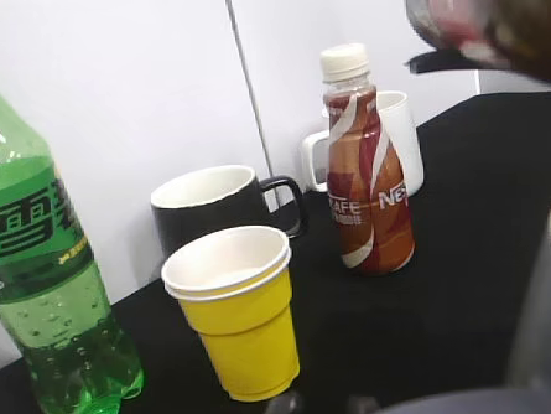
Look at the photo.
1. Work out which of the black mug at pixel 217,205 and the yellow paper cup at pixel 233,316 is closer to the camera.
Looks like the yellow paper cup.
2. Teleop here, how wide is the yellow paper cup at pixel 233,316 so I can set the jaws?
I'd put it at 5.7cm.
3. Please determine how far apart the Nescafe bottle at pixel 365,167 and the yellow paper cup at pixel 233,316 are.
About 15.9cm apart.
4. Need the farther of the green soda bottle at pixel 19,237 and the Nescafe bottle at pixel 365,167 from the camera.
Looks like the Nescafe bottle.
